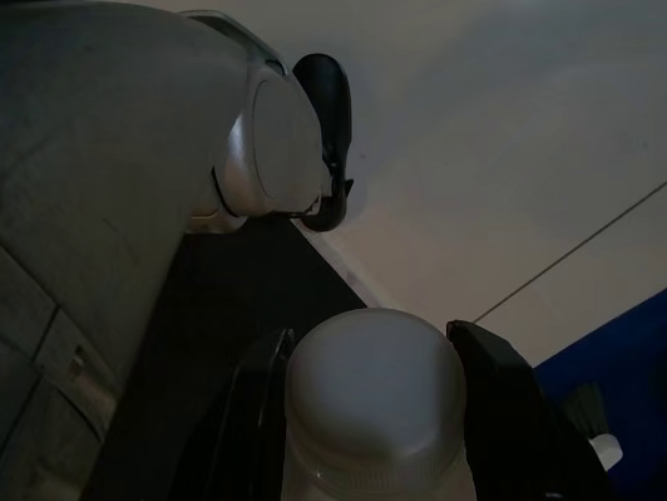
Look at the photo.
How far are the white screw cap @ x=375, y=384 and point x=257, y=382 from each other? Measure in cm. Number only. 2.2
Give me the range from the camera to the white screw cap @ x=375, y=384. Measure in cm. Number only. 9.4
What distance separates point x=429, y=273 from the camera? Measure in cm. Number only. 62.8
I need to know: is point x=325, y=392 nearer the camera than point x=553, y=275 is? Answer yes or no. Yes
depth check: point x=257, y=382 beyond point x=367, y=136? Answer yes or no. No
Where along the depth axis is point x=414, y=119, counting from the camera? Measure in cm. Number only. 57.4
